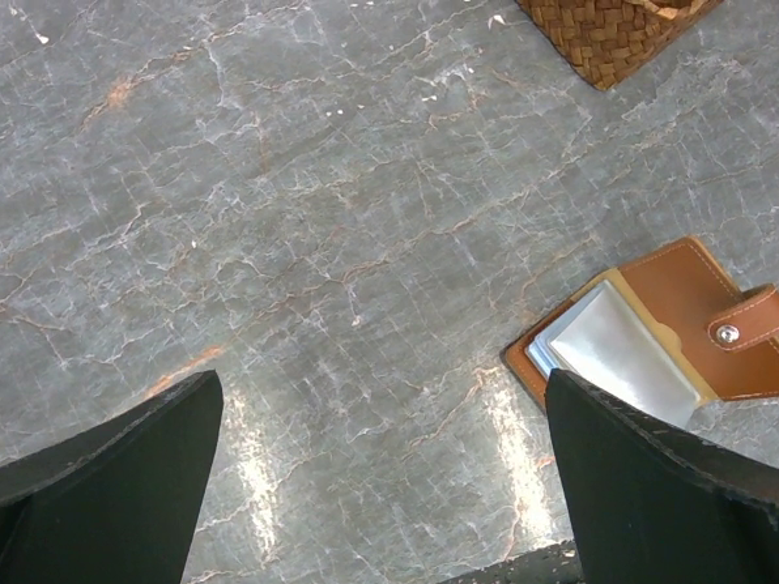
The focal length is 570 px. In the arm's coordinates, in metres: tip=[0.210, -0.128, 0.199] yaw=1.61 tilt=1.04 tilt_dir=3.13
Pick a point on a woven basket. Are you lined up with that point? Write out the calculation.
Woven basket: pixel (607, 33)
Where the gripper would land if lowered vertically: (359, 396)
Gap right in the picture ~ 0.142 m
Gap up in the picture ~ 0.210 m
Picture right, in the arm's axes = (cos(yaw), sin(yaw)) = (cos(1.61), sin(1.61)) = (-0.039, 0.999)
Picture up, in the arm's axes = (-sin(yaw), cos(yaw)) = (-0.999, -0.039)
Move = gap right * picture right + gap up * picture up = 0.142 * (-0.039, 0.999) + 0.210 * (-0.999, -0.039) = (-0.215, 0.134) m
Target = tip + move = (0.210, -0.128) + (-0.215, 0.134) = (-0.005, 0.006) m
Length of the move = sqrt((-0.215)**2 + 0.134**2) = 0.253 m
Lined up (within 0.02 m)? 0.253 >= 0.02, so no
